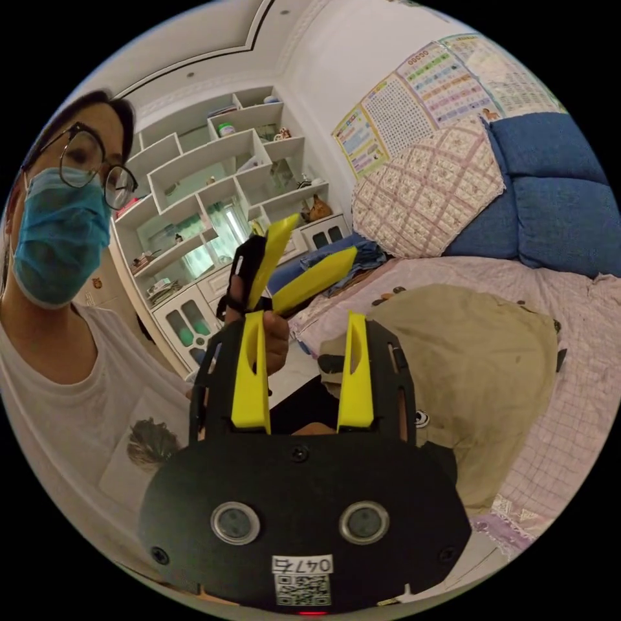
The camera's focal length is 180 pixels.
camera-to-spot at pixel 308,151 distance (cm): 168
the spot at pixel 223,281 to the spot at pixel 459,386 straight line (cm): 188
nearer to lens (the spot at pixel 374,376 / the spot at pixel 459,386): spot at pixel 374,376
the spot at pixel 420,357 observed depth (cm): 38
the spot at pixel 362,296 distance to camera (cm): 86
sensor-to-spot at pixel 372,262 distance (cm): 111
